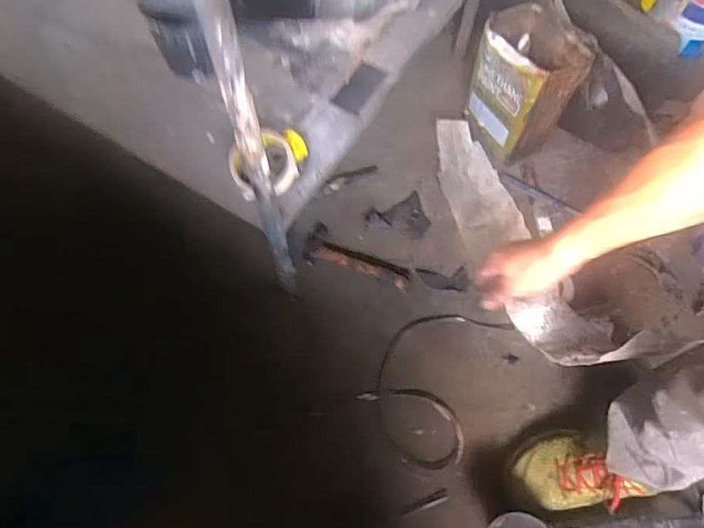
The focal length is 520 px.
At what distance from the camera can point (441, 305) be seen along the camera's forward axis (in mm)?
916

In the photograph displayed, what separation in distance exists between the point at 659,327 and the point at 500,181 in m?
0.382

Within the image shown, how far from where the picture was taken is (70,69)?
2.623 feet

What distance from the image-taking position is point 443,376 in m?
0.873

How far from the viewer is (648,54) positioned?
1.033 metres

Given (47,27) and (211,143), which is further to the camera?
(47,27)

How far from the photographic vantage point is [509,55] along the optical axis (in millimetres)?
857

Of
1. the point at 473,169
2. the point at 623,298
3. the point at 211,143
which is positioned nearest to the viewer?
the point at 211,143

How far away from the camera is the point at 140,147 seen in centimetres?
74.5

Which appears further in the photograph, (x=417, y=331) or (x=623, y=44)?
(x=623, y=44)

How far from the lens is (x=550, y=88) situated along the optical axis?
85.2cm

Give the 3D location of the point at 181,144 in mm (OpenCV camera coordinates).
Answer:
(-244, -171, 738)

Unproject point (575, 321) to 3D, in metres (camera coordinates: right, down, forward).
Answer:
(0.367, 0.095, 0.851)

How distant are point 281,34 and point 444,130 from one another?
36.2 cm

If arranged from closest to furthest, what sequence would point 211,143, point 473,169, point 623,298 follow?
point 211,143 < point 623,298 < point 473,169

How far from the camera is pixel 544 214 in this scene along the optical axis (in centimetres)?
97.3

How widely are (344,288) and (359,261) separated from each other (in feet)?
0.189

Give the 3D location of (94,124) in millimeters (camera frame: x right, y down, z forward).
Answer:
(-382, -206, 763)

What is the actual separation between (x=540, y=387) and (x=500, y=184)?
0.387 metres

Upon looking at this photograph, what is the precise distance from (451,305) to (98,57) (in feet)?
2.319

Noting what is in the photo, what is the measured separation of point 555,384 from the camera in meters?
0.855

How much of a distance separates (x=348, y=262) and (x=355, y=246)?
0.045 m
